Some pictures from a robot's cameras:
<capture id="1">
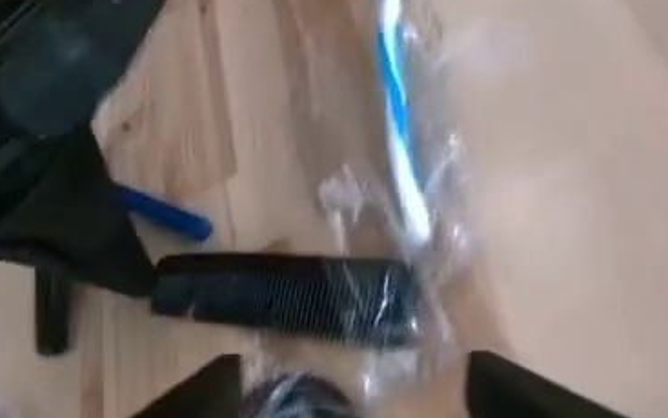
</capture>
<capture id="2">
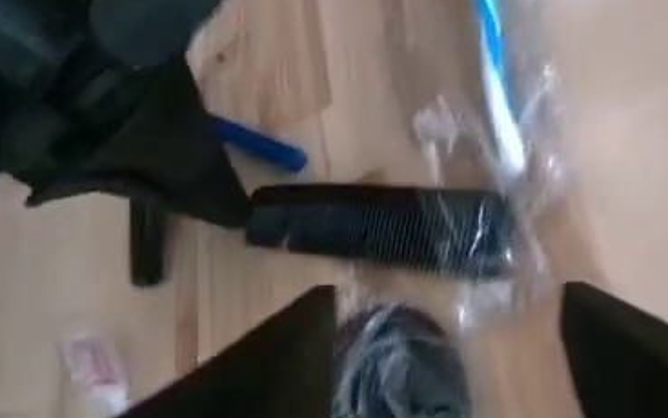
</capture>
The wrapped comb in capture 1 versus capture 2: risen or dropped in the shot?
Dropped.
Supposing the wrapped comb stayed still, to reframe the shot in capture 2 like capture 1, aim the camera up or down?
Up.
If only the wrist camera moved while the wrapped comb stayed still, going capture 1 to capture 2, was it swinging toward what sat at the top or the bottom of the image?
The bottom.
